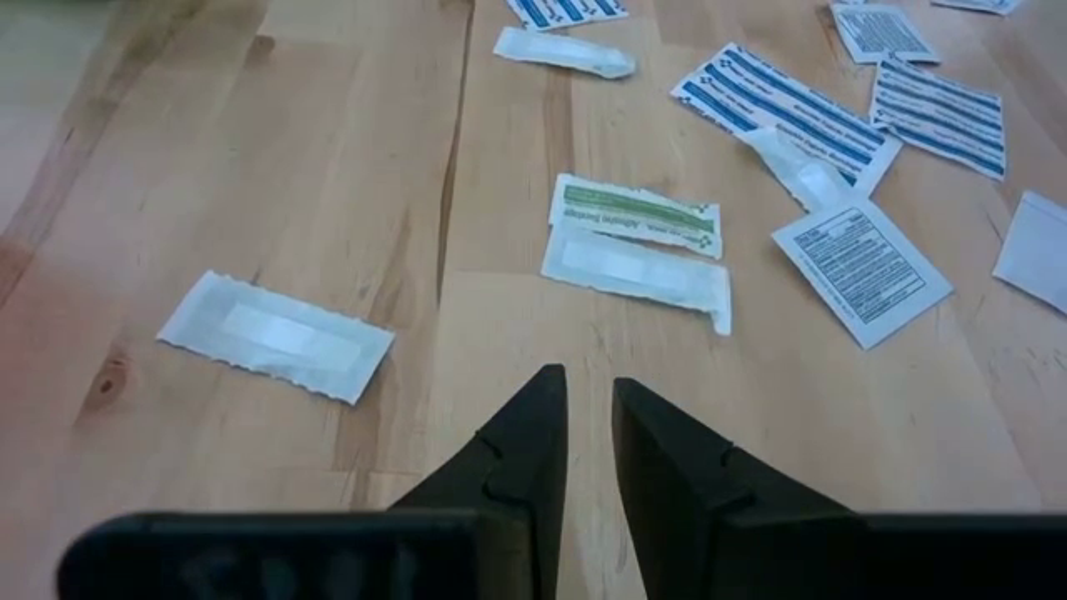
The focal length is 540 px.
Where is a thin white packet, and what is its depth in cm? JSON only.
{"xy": [257, 330], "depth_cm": 15.2}
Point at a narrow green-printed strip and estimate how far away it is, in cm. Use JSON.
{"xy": [587, 197], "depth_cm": 19.1}
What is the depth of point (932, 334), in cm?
17.8
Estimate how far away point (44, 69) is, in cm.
19.6
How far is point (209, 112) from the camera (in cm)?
19.4
